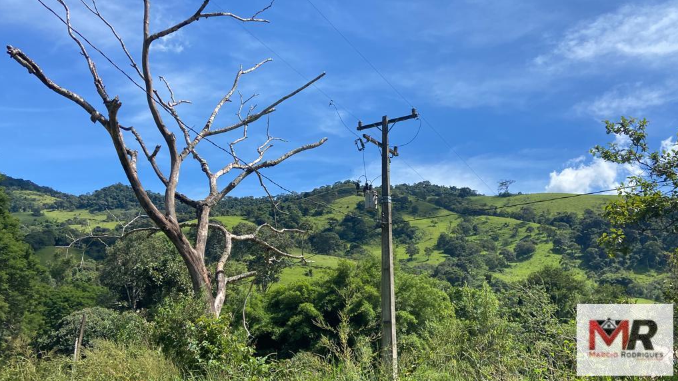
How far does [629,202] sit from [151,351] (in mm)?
8200

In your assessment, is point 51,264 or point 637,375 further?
point 51,264

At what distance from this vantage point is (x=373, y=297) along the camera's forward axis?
2622 cm

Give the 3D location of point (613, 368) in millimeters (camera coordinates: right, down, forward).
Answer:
(3284, 2130, 5850)

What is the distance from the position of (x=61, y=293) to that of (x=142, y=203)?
42.0 m

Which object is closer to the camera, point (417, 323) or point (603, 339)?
point (603, 339)

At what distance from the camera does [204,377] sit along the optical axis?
6.63 metres

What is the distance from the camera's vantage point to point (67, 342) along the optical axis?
94.0 feet

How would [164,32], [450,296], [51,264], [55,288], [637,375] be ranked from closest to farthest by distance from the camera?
[637,375] → [164,32] → [450,296] → [55,288] → [51,264]

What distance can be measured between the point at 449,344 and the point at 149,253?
120ft

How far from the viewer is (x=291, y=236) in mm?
63807

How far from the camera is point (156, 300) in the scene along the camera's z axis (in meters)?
31.3

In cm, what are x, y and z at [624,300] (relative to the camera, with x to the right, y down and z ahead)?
(404, 156, 691)

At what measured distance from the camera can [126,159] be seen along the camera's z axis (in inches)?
328

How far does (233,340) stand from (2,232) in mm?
31538

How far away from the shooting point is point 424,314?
2649 cm

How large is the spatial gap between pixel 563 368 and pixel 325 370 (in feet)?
8.92

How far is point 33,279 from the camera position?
35732mm

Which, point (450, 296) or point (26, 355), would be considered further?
point (450, 296)

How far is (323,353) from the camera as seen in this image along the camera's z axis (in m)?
24.7

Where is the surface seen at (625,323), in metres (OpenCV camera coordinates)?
(4.06, 1.89, 6.92)

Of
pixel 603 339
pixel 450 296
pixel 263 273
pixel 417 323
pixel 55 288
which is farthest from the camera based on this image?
pixel 55 288

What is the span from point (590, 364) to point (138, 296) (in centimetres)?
3224
